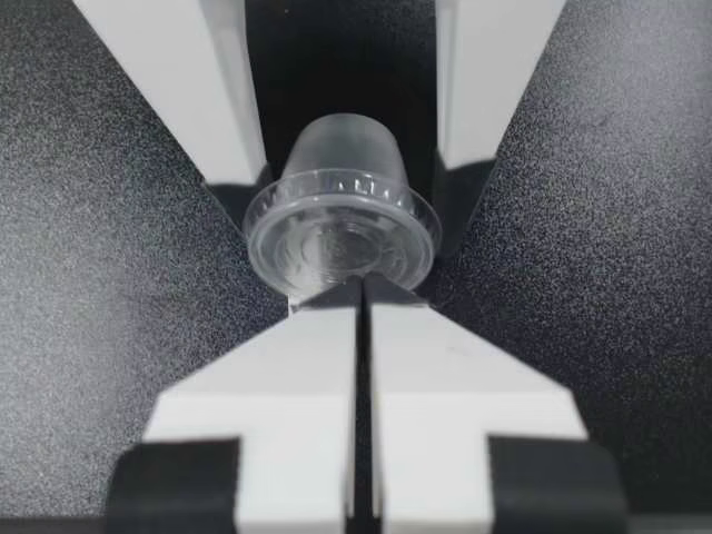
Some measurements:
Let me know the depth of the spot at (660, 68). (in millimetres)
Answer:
197 mm
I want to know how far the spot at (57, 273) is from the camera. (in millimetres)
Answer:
188 mm
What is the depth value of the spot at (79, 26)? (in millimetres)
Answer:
205 mm
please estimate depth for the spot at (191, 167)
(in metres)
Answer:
0.194 m
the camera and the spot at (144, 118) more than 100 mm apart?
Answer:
yep
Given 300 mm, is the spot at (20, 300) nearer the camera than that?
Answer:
yep
